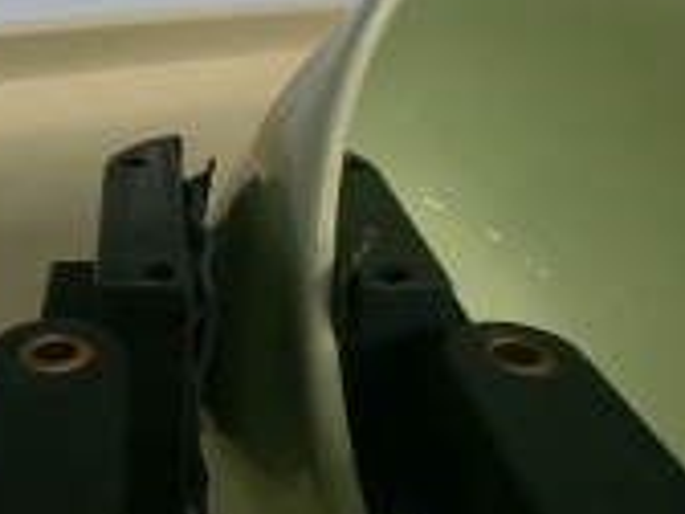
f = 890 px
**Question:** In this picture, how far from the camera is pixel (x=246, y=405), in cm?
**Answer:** About 9.2 centimeters.

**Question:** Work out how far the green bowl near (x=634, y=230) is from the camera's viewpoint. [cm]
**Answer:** About 20.1 centimeters.

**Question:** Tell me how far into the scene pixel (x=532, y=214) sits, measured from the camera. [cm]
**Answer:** About 20.2 centimeters.

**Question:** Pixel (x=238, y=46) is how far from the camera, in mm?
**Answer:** About 230 millimeters.

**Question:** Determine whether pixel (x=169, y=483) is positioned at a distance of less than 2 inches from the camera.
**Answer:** No.

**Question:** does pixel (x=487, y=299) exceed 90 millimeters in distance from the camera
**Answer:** Yes.

